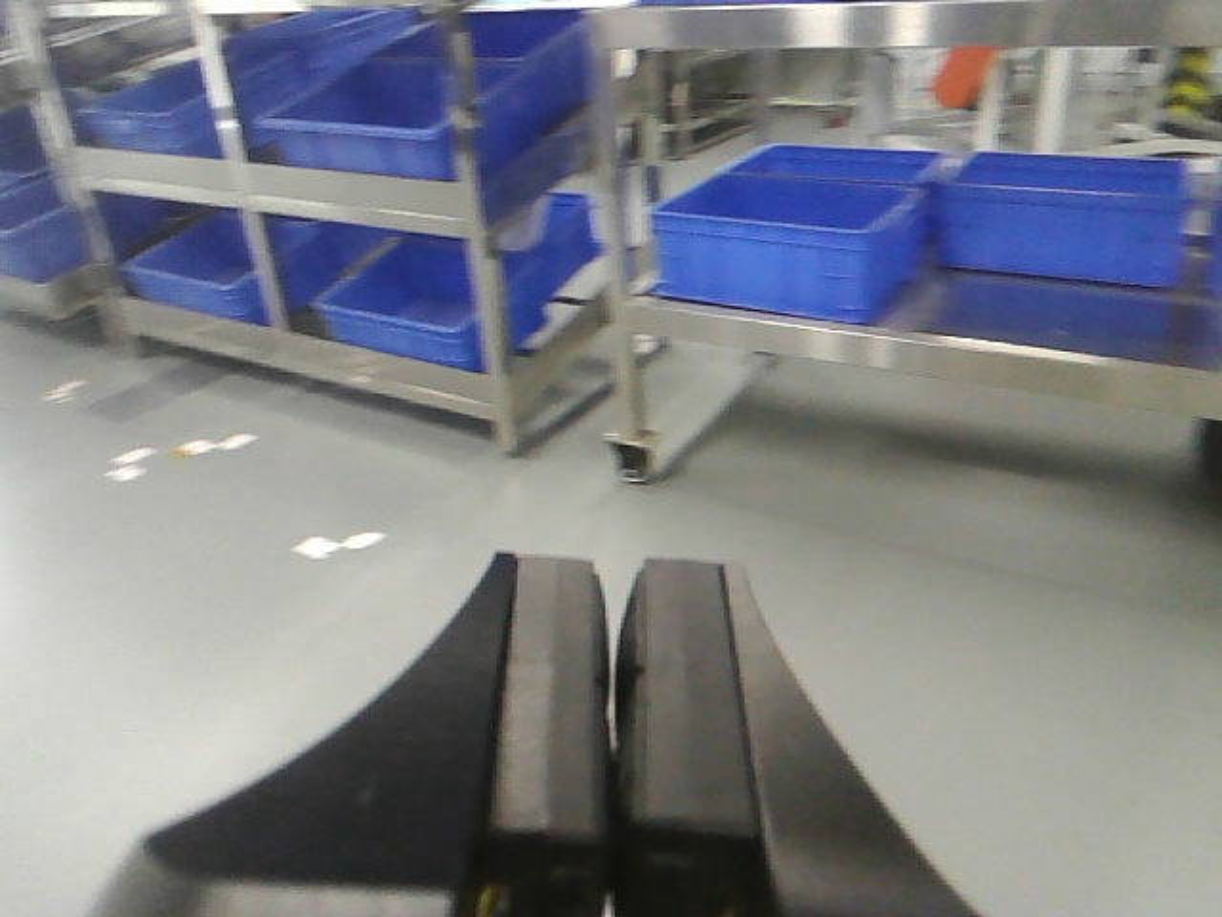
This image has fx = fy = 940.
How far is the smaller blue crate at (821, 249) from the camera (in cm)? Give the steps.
Physical size ≈ 47.8 cm
Edges: (657, 238), (920, 257)
Size in the image = √((920 − 657)² + (257 − 238)²) = 264 px
Depth = focal length × physical size ÷ size in the image = 940 × 47.8 ÷ 264 = 170.2 cm
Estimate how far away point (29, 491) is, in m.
2.007
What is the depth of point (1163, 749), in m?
1.236
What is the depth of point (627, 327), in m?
1.738
